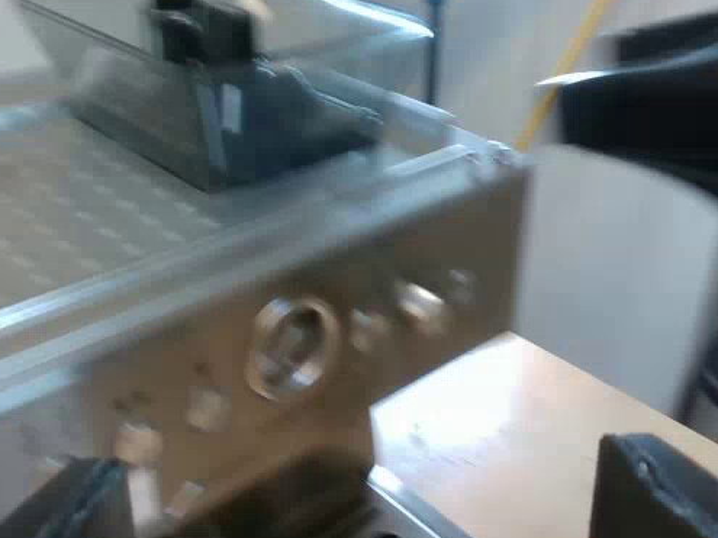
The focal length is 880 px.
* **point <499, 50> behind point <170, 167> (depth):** 46 inches
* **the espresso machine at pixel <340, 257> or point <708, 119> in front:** point <708, 119>
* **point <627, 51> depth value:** 13 inches
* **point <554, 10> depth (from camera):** 57 inches
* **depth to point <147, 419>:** 12 inches
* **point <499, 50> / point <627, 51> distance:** 50 inches
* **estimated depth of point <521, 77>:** 61 inches
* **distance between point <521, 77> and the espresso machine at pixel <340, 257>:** 50 inches
